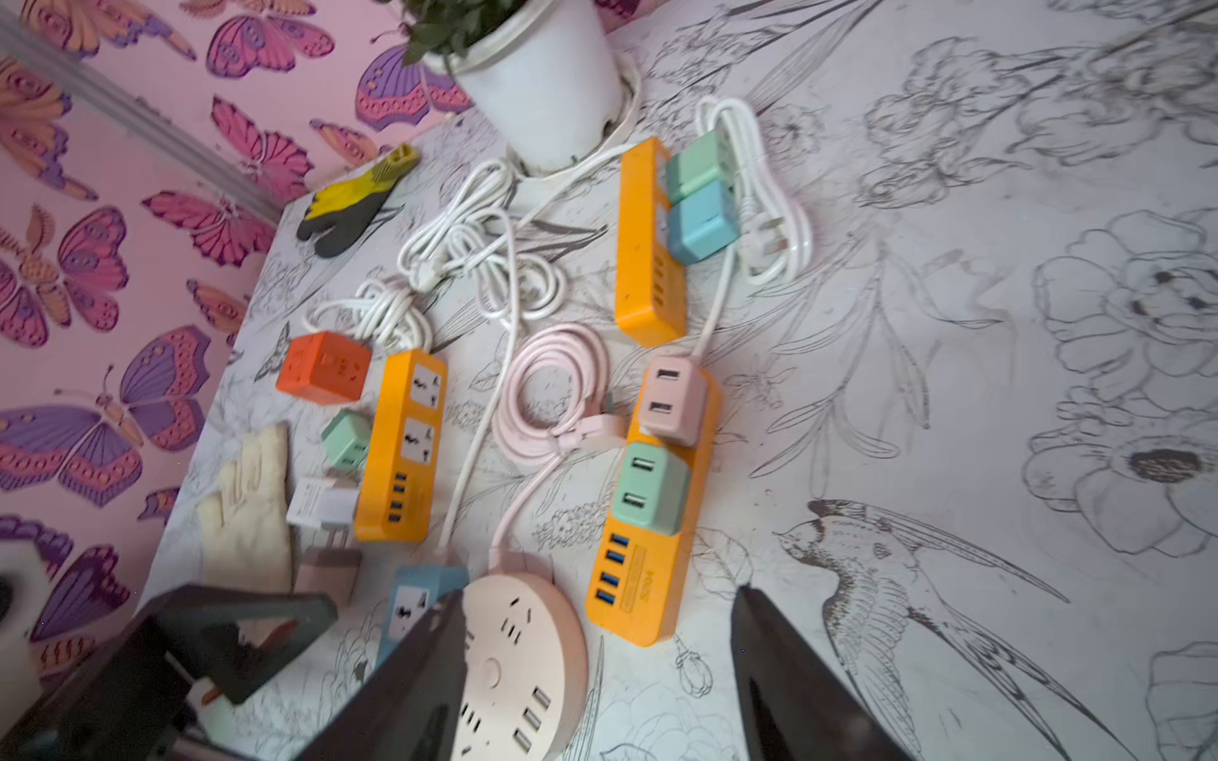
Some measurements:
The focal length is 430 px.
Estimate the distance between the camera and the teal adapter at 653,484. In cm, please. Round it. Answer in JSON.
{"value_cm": 22}

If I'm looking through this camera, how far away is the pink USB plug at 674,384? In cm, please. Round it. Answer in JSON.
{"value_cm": 23}

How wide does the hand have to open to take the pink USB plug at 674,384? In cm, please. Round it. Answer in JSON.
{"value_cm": 3}

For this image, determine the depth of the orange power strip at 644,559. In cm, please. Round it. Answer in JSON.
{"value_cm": 26}

